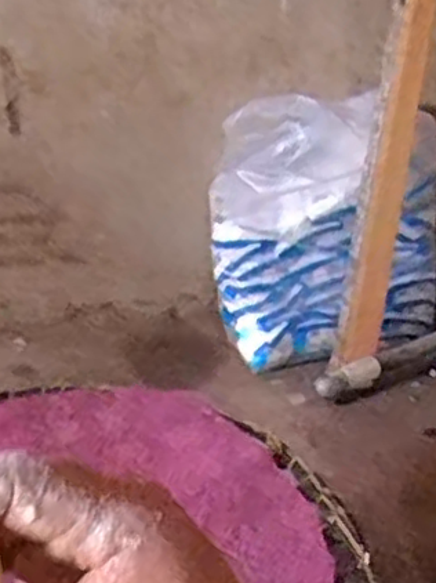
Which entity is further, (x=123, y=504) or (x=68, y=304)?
(x=68, y=304)

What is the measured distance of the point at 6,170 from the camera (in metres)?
1.005

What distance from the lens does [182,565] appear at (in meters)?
0.226

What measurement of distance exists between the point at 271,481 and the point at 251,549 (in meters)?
0.053

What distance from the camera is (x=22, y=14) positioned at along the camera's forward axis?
93.2 centimetres

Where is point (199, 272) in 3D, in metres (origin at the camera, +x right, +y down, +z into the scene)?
(-0.023, -0.024, 1.142)

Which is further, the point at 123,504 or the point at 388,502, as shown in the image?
the point at 388,502

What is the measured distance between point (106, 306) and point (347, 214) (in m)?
0.330

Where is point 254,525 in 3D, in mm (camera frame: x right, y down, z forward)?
(26, 162, 583)

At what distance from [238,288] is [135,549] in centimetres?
81.0

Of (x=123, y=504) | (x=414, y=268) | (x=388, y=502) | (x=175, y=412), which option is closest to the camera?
(x=123, y=504)

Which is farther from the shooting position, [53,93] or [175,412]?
[53,93]

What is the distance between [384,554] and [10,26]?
68.2 cm

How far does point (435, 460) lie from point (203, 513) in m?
0.441

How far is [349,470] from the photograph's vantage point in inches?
36.72

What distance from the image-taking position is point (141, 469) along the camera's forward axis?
63.2 cm

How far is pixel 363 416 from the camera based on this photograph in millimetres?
994

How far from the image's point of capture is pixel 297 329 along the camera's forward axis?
40.24 inches

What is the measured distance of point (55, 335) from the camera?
3.552ft

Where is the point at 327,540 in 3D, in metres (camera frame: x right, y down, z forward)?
(0.073, 0.167, 0.557)

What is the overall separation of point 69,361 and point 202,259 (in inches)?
8.47

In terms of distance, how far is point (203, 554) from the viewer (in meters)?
0.234

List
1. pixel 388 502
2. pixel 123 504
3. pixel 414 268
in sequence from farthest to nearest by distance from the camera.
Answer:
pixel 414 268 → pixel 388 502 → pixel 123 504
